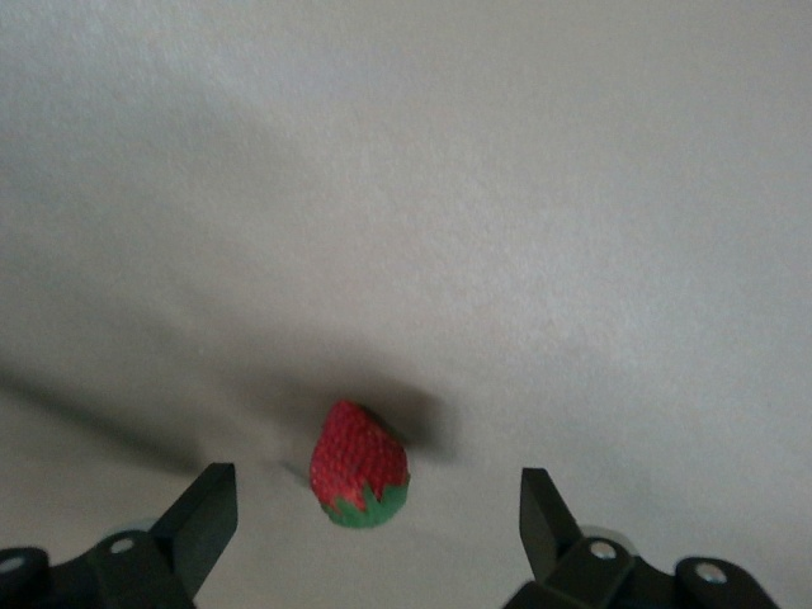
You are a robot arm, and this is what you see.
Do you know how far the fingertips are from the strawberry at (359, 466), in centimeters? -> 2.5
